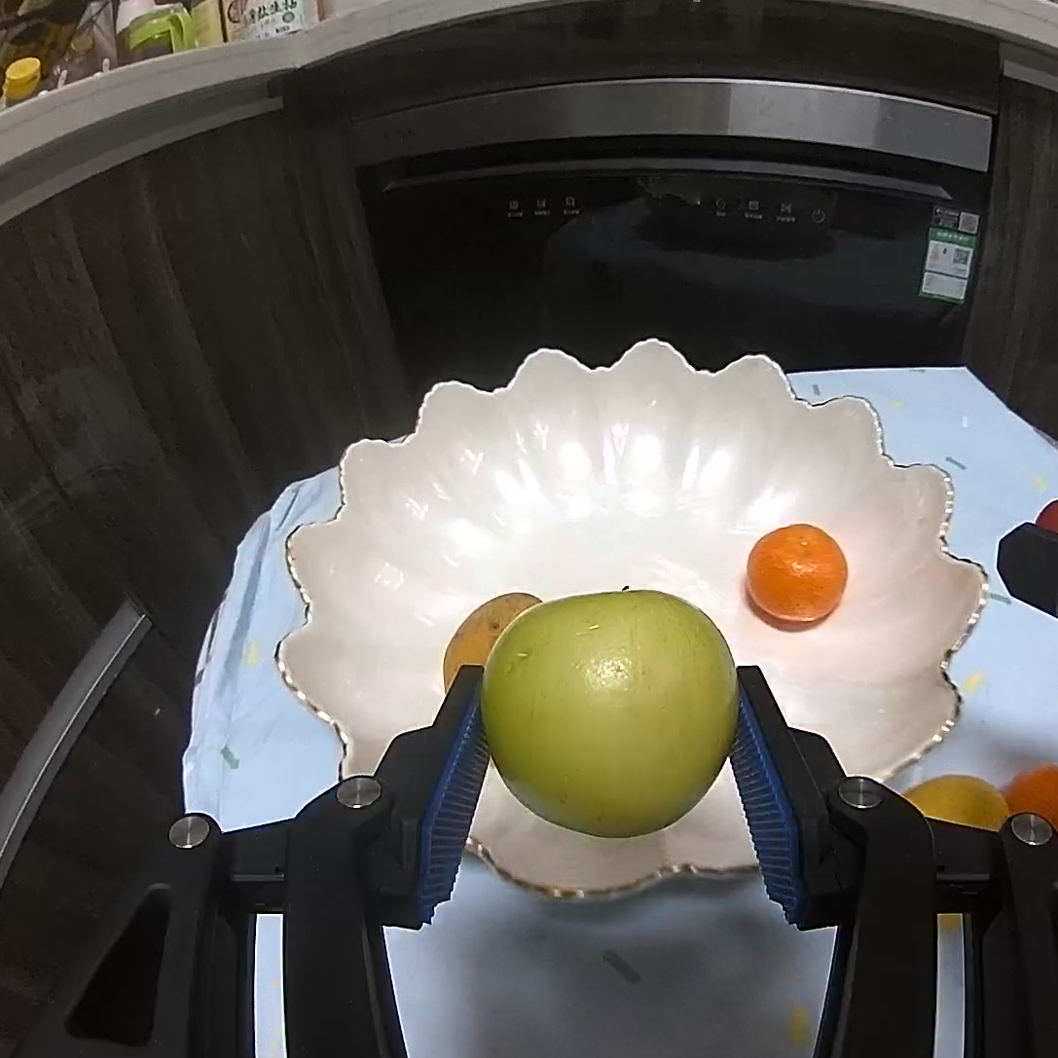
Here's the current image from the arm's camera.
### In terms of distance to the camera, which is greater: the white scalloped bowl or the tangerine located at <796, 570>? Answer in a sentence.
My answer is the white scalloped bowl.

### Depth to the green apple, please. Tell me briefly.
Close to 8.8 cm.

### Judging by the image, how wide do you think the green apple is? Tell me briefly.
Probably around 4.3 cm.

